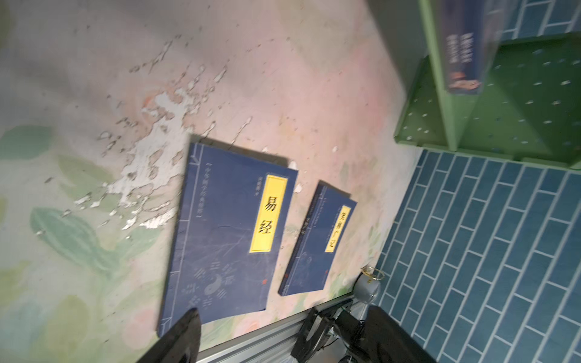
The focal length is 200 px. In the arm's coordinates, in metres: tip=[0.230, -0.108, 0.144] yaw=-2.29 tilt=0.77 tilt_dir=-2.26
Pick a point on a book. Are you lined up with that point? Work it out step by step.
Book: at (329, 213)
Going straight down, the gripper lands at: (173, 208)
Error right in the image ≈ 0.236 m
Error up in the image ≈ -0.092 m
Image right, in the arm's axes = (cos(yaw), sin(yaw)) = (cos(-2.29), sin(-2.29)) = (-0.659, -0.752)
Image up, in the arm's axes = (-sin(yaw), cos(yaw)) = (0.752, -0.659)
Move = error right × image right + error up × image up = 0.236 × (-0.659, -0.752) + (-0.092) × (0.752, -0.659) = (-0.225, -0.117) m
Target = tip + move = (0.230, -0.108) + (-0.225, -0.117) = (0.005, -0.225) m
Distance to move = √((-0.225)² + (-0.117)²) = 0.254 m
Lined up (within 0.02 m)? 0.254 ≥ 0.02, so no
